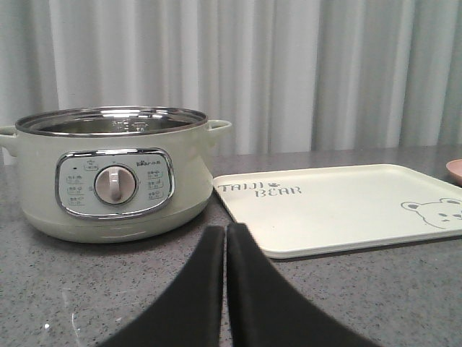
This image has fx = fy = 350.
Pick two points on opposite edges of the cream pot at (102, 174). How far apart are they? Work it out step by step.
Real size: about 22.0 cm
Endpoints: (19, 177), (209, 171)
Size in pixels = sqrt((209 - 19)^2 + (177 - 171)^2) = 190 px
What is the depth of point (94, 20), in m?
0.744
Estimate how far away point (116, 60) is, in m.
0.755
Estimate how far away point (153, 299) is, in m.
0.322
